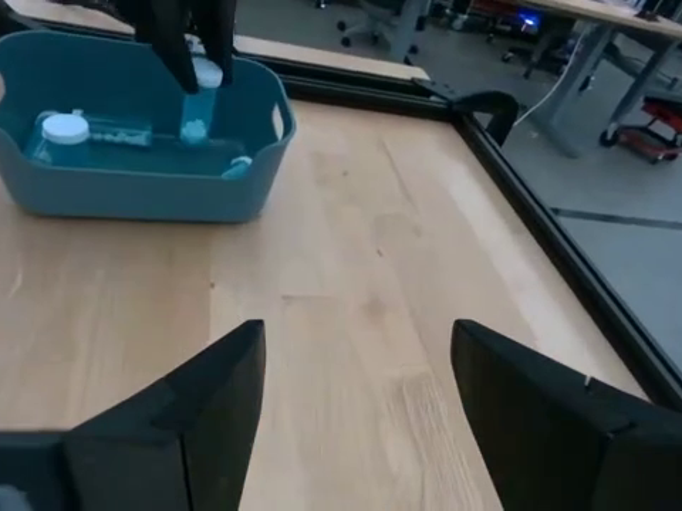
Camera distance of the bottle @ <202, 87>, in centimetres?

The depth is 32.7 centimetres.

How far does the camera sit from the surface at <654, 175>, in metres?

It's 3.042 metres away.

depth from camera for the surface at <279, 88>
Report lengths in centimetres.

36.4 centimetres, roughly.

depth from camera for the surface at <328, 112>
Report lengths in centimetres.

53.7 centimetres, roughly.

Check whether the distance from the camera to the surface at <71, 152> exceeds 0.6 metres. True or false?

False.

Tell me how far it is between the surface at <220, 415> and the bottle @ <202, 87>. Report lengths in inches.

The distance is about 12.1 inches.

